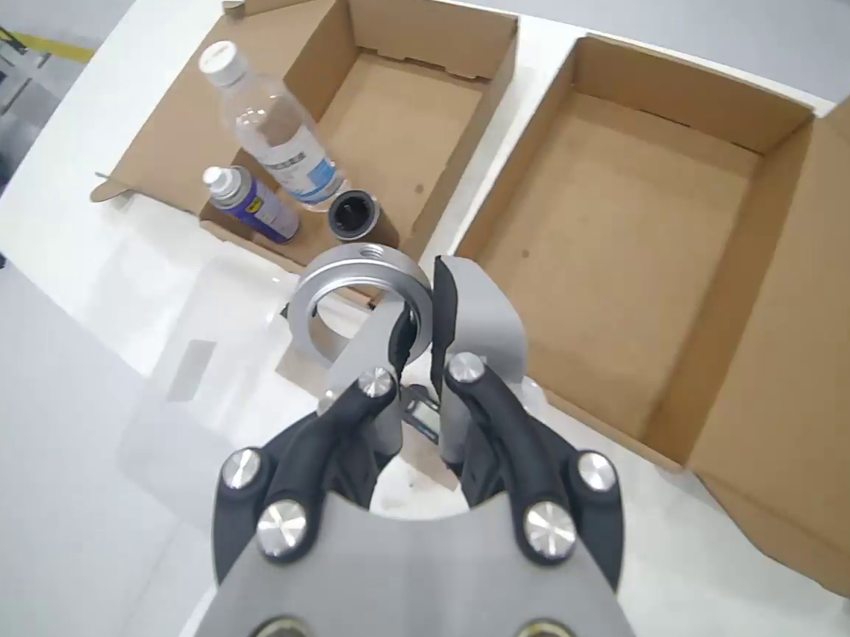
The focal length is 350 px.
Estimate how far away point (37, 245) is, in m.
0.486
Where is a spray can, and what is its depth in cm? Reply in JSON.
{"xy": [236, 192], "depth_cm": 30.9}
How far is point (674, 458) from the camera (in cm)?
23.9
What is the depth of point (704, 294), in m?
0.306
